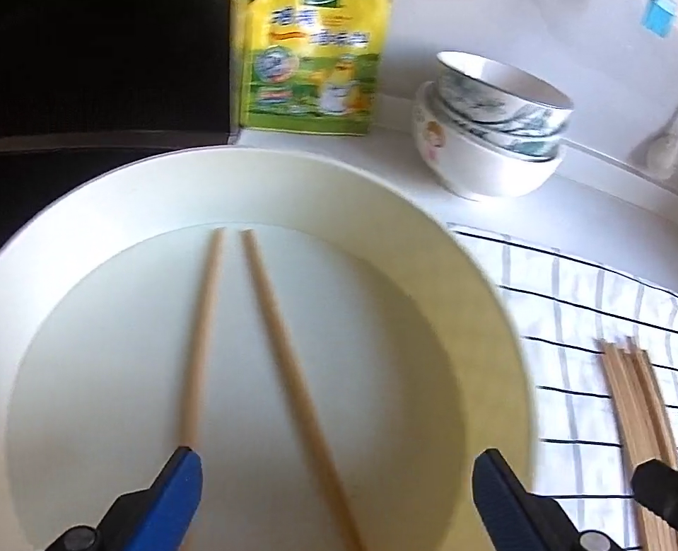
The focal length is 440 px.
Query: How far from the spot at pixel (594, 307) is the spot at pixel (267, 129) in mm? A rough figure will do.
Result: 346 millimeters
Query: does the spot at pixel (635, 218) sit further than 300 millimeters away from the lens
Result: Yes
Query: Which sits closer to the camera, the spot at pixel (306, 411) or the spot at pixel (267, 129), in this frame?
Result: The spot at pixel (306, 411)
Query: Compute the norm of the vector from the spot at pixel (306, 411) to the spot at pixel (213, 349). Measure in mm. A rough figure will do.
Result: 62 millimeters
